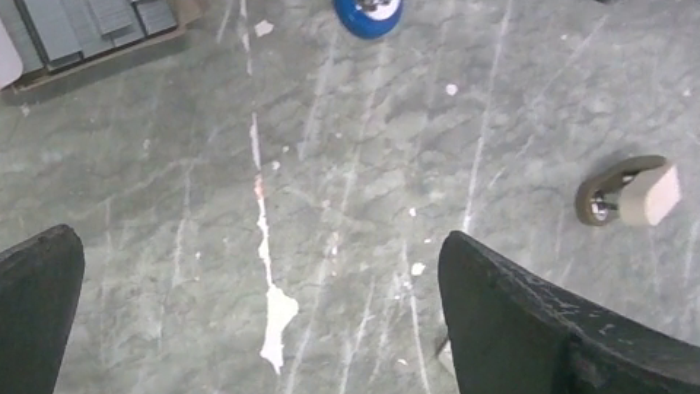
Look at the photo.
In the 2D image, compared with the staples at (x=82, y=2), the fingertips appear lower.
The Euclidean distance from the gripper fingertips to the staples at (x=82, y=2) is 13.3 centimeters.
